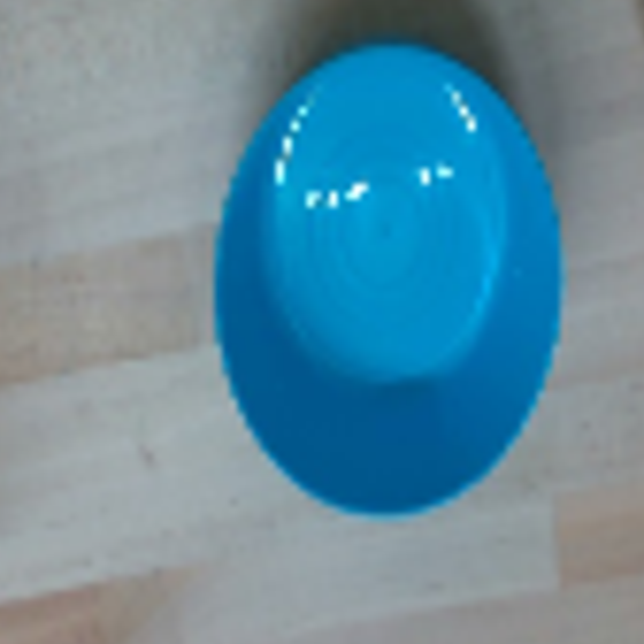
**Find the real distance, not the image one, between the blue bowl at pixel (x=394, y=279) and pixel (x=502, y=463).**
about 7.8 centimetres

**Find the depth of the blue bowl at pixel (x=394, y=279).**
about 36.3 centimetres

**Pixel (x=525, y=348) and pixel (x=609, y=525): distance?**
about 9.6 centimetres

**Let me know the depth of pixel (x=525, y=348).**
about 33.9 centimetres

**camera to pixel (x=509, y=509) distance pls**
about 39.7 centimetres

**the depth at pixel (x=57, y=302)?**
about 37.2 centimetres

